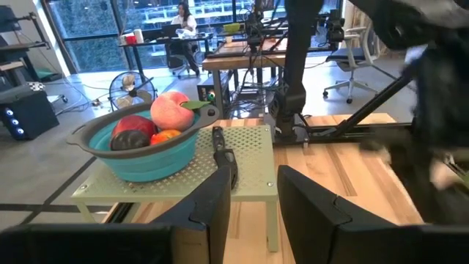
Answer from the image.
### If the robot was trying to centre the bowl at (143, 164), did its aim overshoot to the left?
no

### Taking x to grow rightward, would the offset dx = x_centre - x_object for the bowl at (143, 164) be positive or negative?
positive

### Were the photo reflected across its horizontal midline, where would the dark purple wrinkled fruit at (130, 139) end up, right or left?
left

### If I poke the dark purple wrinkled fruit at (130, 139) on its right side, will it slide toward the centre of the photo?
no

